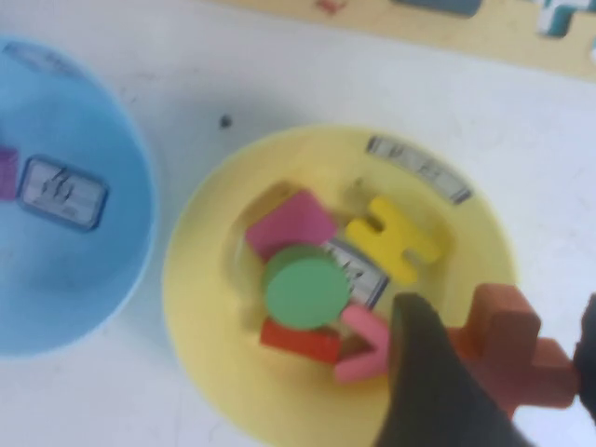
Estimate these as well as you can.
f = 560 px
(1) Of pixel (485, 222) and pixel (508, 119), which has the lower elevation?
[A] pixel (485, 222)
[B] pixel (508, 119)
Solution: B
